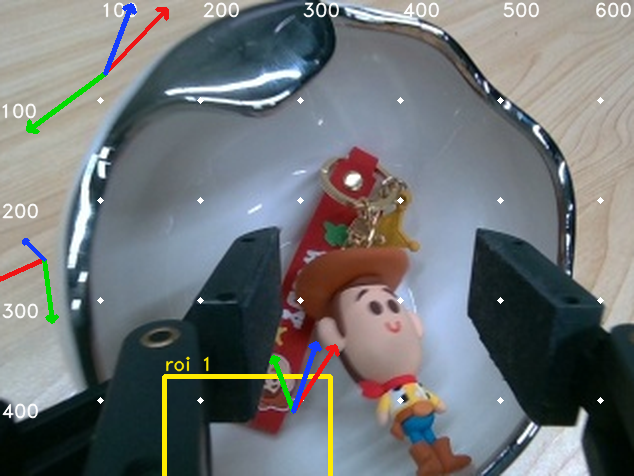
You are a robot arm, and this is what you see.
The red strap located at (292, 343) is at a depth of 14 cm.
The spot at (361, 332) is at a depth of 11 cm.
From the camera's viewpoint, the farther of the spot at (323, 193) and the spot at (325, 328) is the spot at (323, 193).
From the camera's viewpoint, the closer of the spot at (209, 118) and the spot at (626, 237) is the spot at (209, 118).
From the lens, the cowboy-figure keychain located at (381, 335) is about 10 cm away.
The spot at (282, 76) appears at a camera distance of 8 cm.
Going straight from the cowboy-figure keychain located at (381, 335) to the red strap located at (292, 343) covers 5 cm.
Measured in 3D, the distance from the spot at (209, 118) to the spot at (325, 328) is 6 cm.
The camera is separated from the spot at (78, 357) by 7 cm.
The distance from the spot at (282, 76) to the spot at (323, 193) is 8 cm.
